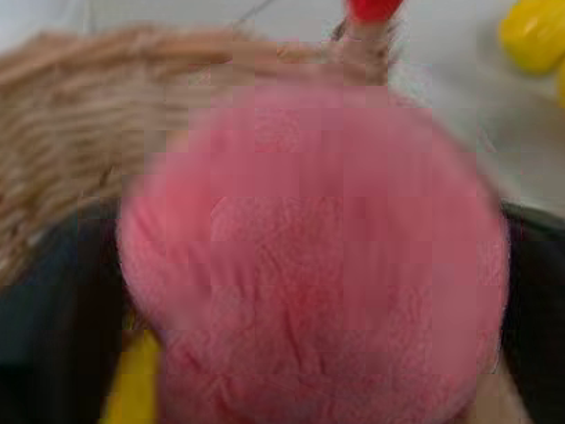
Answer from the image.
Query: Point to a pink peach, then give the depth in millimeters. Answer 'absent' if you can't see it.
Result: (317, 284), 68 millimeters
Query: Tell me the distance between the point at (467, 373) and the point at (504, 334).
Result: 17 millimeters
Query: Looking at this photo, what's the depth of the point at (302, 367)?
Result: 68 millimeters
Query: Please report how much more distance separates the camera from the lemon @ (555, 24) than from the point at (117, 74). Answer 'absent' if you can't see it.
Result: 123 millimeters
